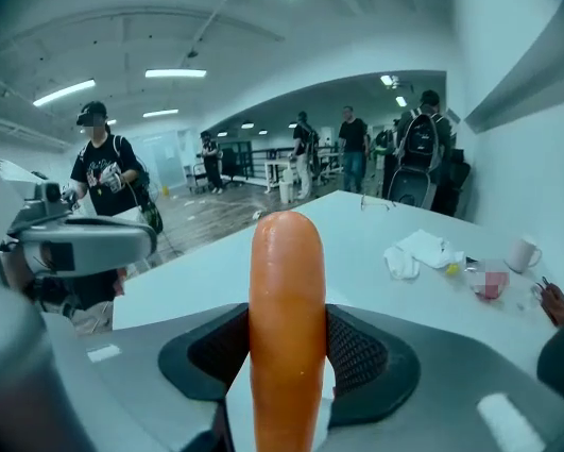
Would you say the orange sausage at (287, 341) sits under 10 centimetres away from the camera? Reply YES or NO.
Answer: YES
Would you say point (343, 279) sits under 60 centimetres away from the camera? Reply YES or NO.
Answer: YES
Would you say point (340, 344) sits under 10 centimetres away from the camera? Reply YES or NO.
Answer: YES
